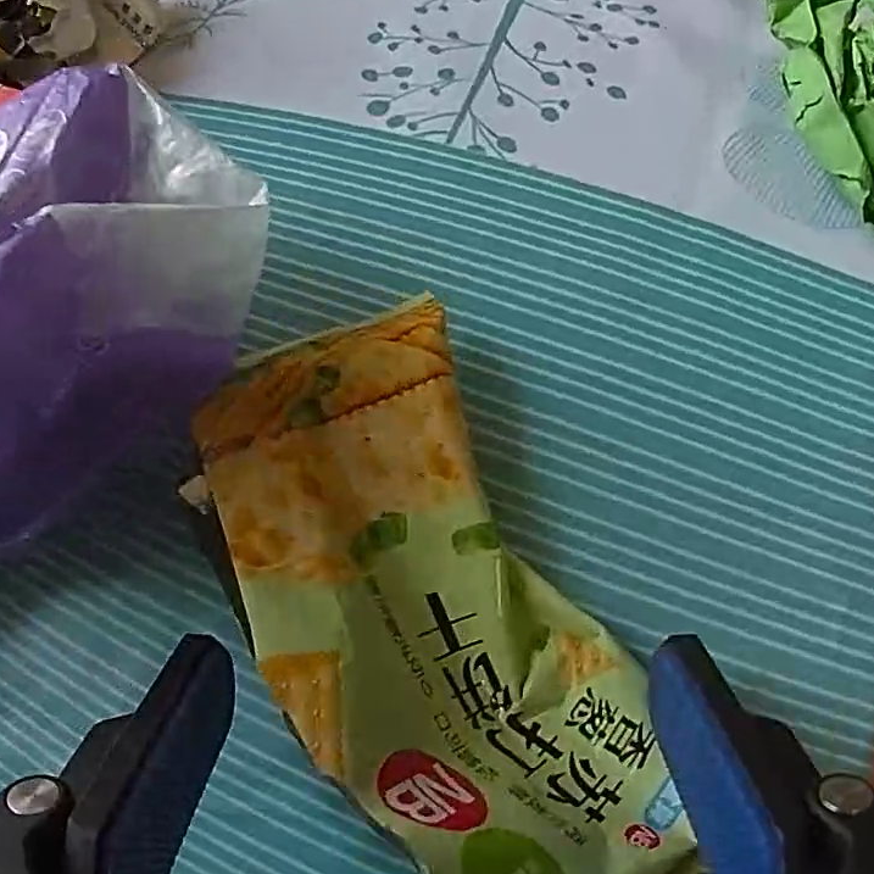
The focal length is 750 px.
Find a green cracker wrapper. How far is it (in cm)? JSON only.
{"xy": [427, 638], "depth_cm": 12.3}
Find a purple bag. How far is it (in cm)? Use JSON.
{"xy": [37, 406], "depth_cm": 11.8}
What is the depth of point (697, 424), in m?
0.15
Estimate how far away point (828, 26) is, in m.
0.15
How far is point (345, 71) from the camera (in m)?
0.20
